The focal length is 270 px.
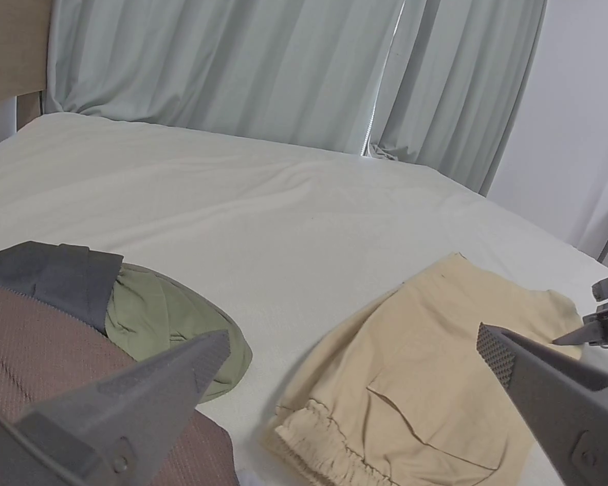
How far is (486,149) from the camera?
1.637 meters

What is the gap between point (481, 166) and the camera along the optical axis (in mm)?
1709

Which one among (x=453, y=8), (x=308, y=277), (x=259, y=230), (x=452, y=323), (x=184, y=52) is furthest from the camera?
(x=453, y=8)

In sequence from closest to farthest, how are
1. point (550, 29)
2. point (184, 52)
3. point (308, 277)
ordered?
point (308, 277) < point (184, 52) < point (550, 29)

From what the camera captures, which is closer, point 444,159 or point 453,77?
point 453,77

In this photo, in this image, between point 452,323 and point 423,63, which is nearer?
point 452,323

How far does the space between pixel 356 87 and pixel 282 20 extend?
0.463m

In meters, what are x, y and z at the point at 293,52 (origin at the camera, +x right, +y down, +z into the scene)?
(-0.069, -0.773, 0.926)

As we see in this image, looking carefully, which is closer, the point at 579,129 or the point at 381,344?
the point at 381,344

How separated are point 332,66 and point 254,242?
998mm

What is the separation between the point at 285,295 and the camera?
12.78 inches

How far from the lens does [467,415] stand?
0.189 m

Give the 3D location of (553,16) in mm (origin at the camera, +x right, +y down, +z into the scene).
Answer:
(1886, -1706, 998)

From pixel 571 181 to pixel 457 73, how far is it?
3.897 feet

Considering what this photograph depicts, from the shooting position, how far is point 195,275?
12.49 inches

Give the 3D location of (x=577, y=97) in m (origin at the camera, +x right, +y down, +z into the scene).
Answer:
(1.941, -0.976, 1.084)

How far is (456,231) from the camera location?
2.065 feet

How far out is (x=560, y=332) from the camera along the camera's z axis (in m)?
0.304

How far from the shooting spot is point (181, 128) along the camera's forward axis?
92.3 centimetres

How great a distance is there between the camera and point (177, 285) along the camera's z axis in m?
0.263

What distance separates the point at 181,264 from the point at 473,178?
6.900 feet

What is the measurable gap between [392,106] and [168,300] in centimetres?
138.6

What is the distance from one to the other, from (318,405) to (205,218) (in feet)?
1.102
